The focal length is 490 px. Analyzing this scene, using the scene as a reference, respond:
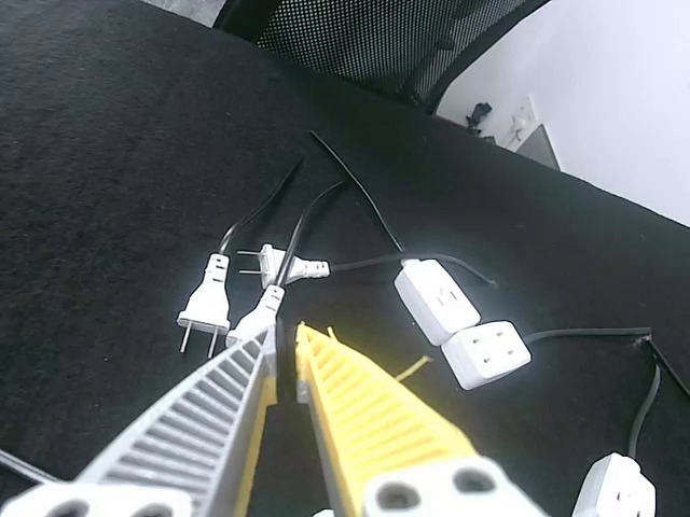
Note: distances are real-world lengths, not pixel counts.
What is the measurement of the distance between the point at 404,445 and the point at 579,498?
229 millimetres

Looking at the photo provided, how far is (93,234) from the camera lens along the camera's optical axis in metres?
0.247

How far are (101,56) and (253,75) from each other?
4.20 inches

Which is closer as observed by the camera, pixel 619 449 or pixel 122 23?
pixel 619 449

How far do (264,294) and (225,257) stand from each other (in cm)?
2.7

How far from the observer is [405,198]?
1.183ft

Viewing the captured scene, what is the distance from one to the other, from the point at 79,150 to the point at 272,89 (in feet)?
0.512

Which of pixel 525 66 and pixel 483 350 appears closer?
pixel 483 350

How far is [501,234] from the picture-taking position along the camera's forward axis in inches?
14.87

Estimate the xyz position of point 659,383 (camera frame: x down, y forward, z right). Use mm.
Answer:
(92, 338, 225)

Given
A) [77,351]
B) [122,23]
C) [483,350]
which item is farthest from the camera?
[122,23]

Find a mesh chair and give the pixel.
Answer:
[356,32]

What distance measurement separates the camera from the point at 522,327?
1.059 feet

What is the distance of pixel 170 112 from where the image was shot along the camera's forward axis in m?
0.321

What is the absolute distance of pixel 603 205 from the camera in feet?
1.523

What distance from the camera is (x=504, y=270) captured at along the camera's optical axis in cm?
35.2

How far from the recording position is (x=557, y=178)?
18.27 inches

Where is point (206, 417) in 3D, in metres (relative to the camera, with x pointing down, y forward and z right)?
(0.031, 0.091, -0.023)
